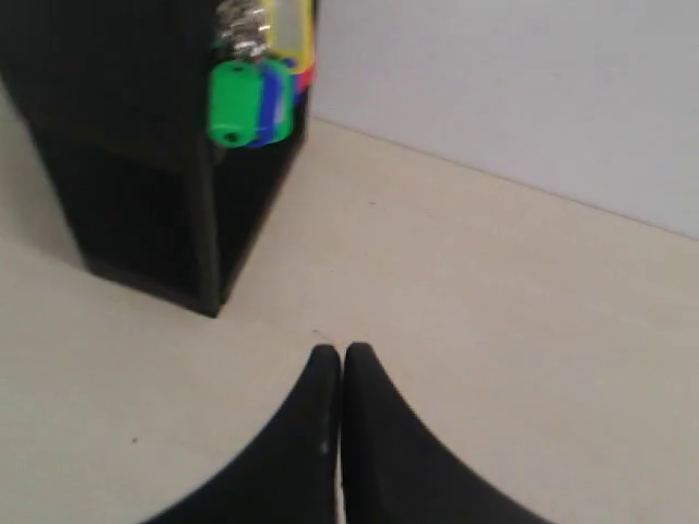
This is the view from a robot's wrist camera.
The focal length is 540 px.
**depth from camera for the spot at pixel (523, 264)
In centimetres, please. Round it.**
About 50 centimetres

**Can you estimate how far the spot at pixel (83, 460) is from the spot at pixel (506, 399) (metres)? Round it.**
About 0.30 metres

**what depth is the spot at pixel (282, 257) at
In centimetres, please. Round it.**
About 46 centimetres

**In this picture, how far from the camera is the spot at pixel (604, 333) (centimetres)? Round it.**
About 47 centimetres

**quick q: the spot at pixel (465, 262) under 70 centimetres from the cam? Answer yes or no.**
Yes

